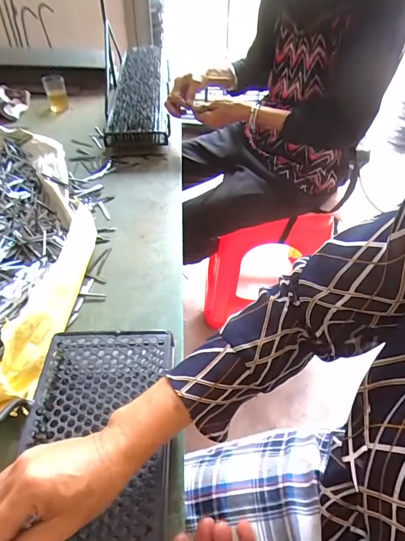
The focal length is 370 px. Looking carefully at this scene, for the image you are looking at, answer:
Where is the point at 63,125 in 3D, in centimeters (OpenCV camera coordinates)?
(-40.8, -42.7, 108.0)

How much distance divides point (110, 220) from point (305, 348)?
1.653ft

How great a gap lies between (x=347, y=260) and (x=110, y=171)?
70.3 cm

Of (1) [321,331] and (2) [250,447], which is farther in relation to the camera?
(2) [250,447]

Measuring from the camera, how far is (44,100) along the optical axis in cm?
115.8

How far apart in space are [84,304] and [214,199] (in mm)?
440

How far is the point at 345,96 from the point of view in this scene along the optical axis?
86.8 centimetres

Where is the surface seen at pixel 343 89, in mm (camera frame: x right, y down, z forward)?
(324, -417, 846)

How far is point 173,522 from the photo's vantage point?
0.372 meters

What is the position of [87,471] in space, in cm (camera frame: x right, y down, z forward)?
(-8.5, 14.9, 27.2)

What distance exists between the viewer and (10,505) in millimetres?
247

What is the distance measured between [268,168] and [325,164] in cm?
13.3

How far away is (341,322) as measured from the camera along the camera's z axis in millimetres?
322

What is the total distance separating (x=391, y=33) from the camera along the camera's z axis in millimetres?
744

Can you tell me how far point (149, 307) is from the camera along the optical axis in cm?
57.0

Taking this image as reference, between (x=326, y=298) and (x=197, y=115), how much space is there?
0.762 m

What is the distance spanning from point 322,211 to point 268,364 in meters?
0.722

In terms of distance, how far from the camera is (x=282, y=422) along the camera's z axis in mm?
1060

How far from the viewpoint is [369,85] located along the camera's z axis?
0.865 metres

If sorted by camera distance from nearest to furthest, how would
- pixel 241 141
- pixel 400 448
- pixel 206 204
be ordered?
pixel 400 448 → pixel 206 204 → pixel 241 141

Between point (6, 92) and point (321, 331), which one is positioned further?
point (6, 92)

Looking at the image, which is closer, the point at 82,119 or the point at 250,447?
the point at 250,447

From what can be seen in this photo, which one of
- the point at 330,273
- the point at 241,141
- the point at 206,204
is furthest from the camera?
the point at 241,141
